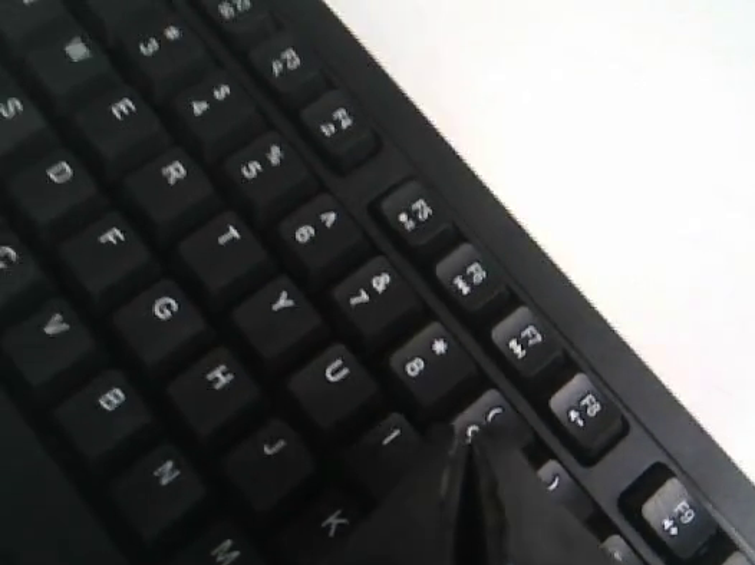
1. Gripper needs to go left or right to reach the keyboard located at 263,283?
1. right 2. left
2
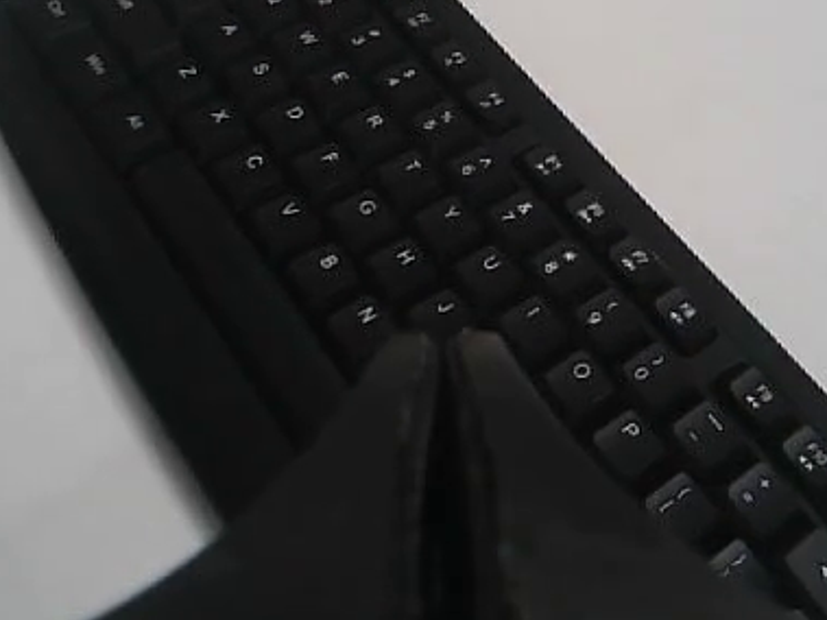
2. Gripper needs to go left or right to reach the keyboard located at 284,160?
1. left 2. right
1
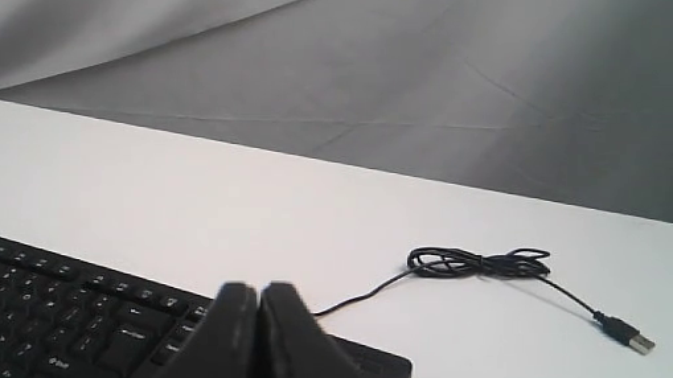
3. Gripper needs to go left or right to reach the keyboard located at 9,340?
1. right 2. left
2
